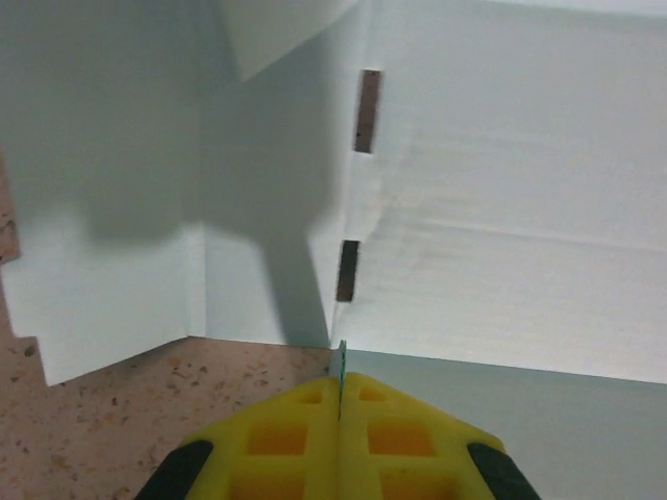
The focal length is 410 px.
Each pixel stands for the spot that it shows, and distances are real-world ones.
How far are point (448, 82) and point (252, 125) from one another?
55 mm

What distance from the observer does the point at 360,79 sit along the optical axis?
10.9 centimetres

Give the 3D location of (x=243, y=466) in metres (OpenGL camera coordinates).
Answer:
(-0.013, -0.031, -0.057)

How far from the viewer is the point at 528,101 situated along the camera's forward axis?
0.359 feet

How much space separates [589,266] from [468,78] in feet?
0.220

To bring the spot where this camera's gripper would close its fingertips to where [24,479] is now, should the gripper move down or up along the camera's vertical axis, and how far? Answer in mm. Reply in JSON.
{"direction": "down", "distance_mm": 31}

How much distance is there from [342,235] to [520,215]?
52mm

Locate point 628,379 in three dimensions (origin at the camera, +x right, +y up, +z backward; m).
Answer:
(0.097, -0.043, -0.132)

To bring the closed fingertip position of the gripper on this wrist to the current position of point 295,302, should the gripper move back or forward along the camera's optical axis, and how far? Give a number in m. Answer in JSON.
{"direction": "forward", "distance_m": 0.033}

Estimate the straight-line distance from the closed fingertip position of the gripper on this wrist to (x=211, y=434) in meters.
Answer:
0.035

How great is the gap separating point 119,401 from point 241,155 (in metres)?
0.083

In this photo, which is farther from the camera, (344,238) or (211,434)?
(344,238)

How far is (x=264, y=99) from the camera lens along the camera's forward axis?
0.365ft

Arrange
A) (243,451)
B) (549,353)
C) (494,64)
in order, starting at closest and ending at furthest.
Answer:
(243,451) < (494,64) < (549,353)

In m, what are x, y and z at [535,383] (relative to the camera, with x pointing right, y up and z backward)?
(0.065, -0.043, -0.130)

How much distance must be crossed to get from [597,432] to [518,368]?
0.031m

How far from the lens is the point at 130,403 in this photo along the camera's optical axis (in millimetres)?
122

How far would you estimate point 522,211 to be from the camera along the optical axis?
0.118 metres

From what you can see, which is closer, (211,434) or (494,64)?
(211,434)

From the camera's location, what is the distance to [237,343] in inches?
5.09

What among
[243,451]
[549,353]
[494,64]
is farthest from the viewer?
[549,353]

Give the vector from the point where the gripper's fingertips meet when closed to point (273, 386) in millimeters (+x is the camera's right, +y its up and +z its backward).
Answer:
(-20, -8, -33)

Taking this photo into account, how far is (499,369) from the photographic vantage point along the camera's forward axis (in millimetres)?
131

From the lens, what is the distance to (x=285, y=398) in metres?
0.078

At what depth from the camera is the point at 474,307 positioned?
0.413 ft

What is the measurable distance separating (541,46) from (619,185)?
0.046 m

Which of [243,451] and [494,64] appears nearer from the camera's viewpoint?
[243,451]
